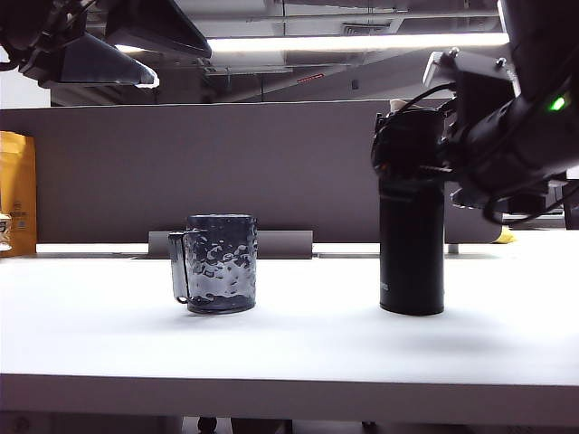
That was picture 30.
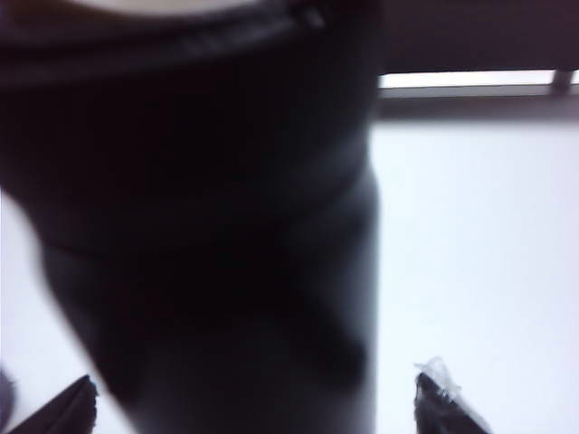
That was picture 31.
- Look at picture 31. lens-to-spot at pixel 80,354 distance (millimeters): 267
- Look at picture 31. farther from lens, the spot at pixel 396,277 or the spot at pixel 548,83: spot at pixel 548,83
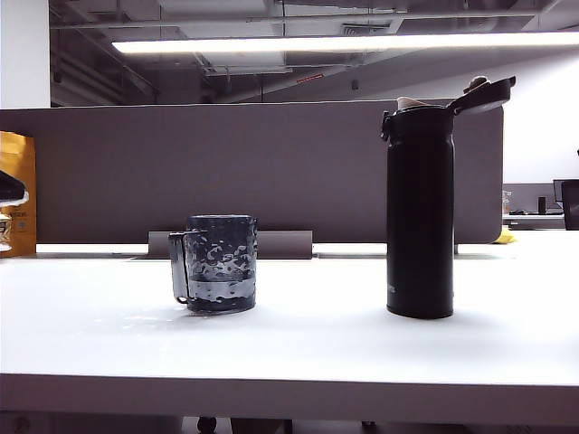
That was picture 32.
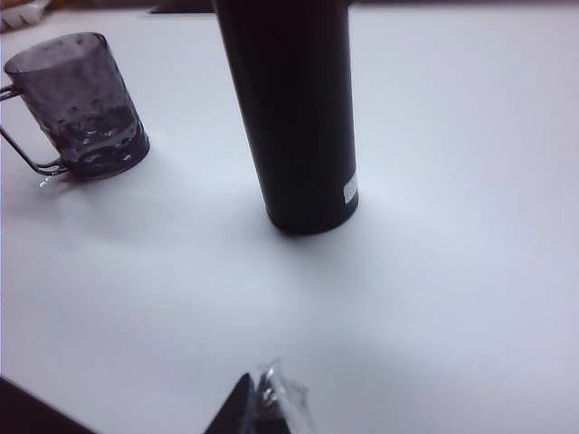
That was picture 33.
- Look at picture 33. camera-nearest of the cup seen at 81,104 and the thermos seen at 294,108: thermos
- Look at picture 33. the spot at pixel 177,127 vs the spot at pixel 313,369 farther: spot at pixel 177,127
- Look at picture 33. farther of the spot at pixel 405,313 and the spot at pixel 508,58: spot at pixel 508,58
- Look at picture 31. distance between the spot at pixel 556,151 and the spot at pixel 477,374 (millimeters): 270
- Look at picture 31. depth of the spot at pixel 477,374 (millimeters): 223
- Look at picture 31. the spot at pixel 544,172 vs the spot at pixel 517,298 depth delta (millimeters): 106
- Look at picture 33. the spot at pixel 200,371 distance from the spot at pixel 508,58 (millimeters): 394
